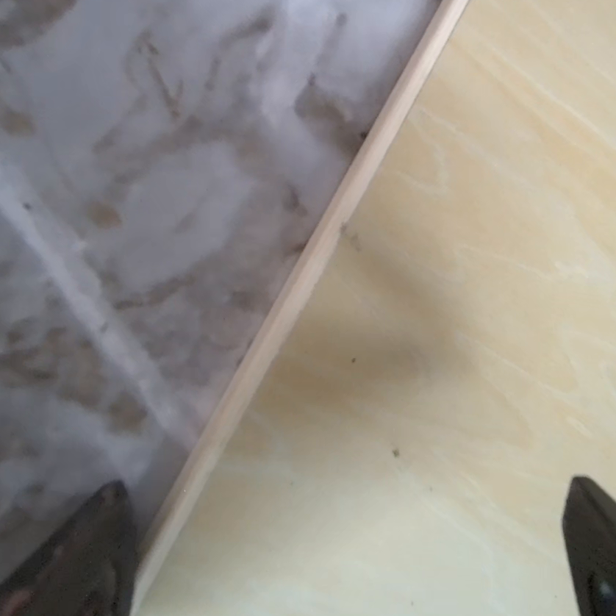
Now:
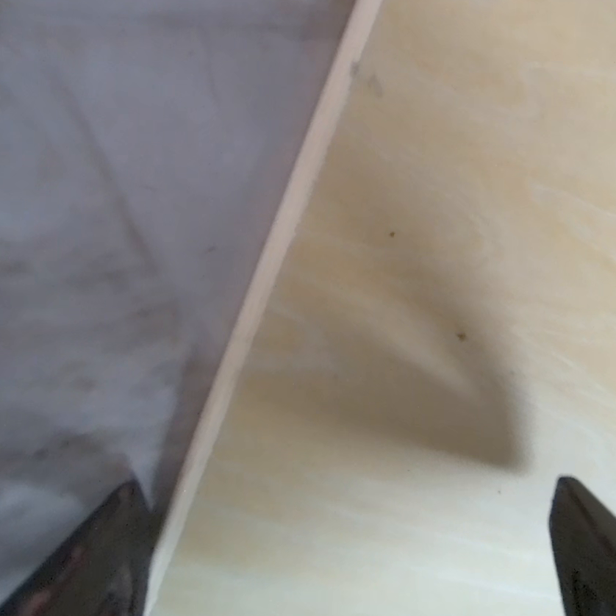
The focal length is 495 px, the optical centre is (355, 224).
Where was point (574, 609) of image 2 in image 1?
on the gripper
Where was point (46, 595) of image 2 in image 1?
on the gripper
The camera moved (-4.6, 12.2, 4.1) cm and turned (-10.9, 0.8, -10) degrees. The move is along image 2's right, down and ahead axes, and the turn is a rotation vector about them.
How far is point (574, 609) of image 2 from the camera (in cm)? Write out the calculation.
Match in image 1: it moves with the camera, so can't triangulate
Estimated depth ≈ 8.4 cm
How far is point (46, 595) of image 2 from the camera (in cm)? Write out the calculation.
Match in image 1: it moves with the camera, so can't triangulate
Estimated depth ≈ 6.8 cm
